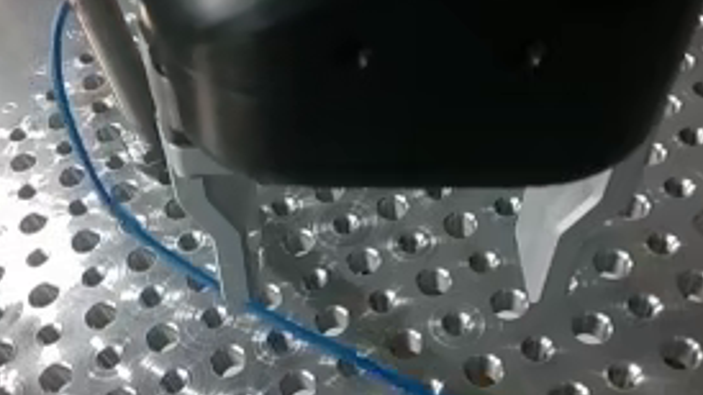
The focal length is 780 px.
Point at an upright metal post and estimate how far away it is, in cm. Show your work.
Position in the image: (93, 34)
Edge pixels: (87, 42), (124, 24)
Size in pixels = sqrt((124 - 87)^2 + (42 - 24)^2) = 41 px
Physical size ≈ 1.1 cm
Distance = focal length * physical size / size in pixels = 780 * 1.1 / 41 = 20.9 cm
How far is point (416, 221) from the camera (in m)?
0.21
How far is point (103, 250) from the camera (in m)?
0.23
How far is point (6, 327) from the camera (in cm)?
21.4
